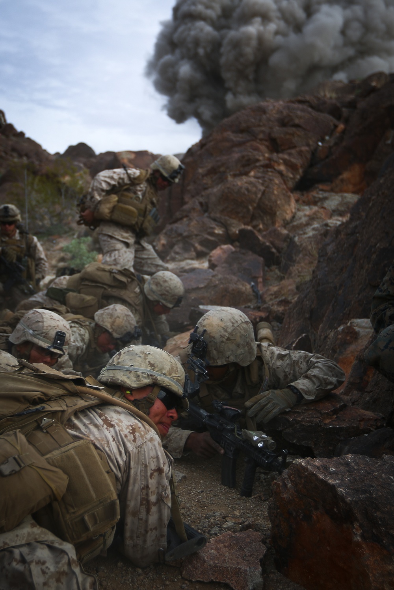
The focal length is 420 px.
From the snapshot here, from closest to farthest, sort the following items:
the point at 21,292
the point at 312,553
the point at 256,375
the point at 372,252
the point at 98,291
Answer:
the point at 312,553 → the point at 256,375 → the point at 372,252 → the point at 98,291 → the point at 21,292

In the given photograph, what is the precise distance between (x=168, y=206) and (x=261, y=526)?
11746mm

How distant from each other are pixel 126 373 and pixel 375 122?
499 inches

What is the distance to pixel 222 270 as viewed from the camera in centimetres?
834

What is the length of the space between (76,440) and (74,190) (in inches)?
724

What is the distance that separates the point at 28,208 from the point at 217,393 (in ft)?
51.8

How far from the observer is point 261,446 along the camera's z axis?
2615mm

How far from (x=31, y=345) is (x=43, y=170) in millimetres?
21712

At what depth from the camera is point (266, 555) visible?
212cm

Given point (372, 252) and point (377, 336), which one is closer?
point (377, 336)

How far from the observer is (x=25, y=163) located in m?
20.0

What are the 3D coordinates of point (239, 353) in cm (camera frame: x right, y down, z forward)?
(33, 45, 327)

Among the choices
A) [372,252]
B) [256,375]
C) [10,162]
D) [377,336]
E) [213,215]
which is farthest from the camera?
[10,162]

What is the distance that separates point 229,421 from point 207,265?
6628 millimetres

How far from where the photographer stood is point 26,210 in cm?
1603

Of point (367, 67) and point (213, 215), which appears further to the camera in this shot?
point (367, 67)

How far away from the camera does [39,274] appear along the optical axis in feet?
23.0

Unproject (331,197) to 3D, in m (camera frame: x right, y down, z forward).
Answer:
(3.73, -2.71, 11.78)

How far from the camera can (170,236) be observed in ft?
35.0

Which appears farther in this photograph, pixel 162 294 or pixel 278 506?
pixel 162 294

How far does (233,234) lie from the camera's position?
1022 centimetres

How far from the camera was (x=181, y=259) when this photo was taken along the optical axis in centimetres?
995

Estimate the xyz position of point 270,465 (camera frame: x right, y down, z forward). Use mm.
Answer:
(439, 1026, 2549)
